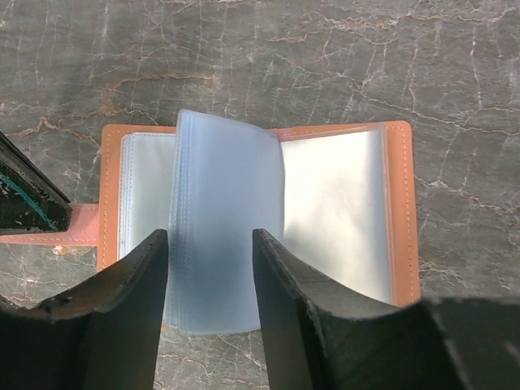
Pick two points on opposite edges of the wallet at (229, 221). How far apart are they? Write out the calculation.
True span ≈ 15.1 cm
Opposite edges: (98, 226), (415, 214)
Span in the image = √((415 - 98)² + (226 - 214)²) = 317 px
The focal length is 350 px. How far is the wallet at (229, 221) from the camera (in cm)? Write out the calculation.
Distance from the camera = focal length × true span / span in the image = 350 × 15.1 / 317 = 16.7 cm
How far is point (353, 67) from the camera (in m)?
0.19
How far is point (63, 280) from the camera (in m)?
0.21
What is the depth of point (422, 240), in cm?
17.1
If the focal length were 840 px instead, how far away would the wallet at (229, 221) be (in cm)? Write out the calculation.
Distance from the camera = focal length × true span / span in the image = 840 × 15.1 / 317 = 40.0 cm
